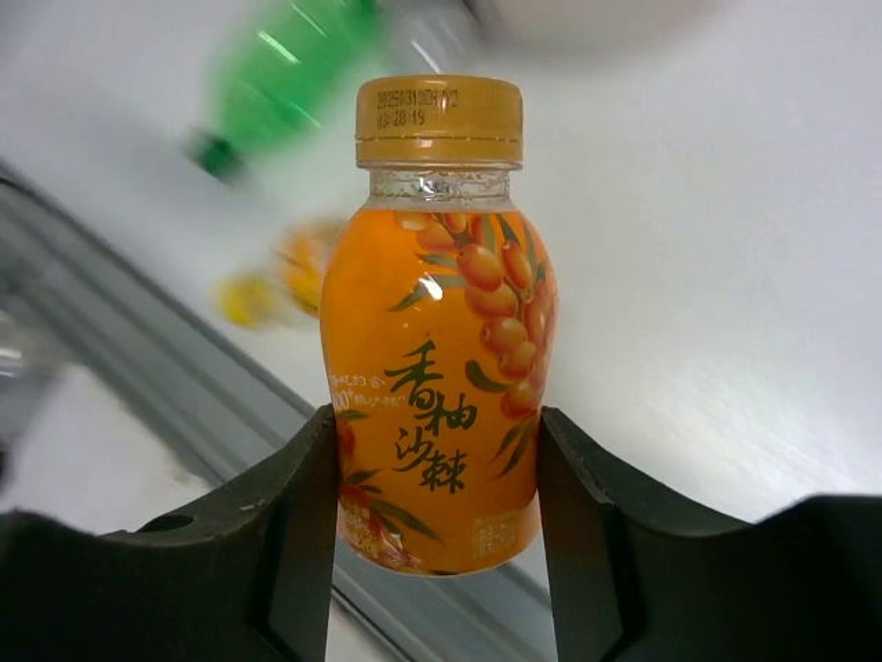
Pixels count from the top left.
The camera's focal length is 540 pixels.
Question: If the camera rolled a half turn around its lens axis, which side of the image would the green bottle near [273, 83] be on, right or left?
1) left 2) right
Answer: 2

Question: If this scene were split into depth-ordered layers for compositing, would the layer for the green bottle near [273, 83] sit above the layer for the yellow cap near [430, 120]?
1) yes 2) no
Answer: 2

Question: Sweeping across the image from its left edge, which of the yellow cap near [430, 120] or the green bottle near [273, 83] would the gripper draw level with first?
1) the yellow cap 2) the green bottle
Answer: 2

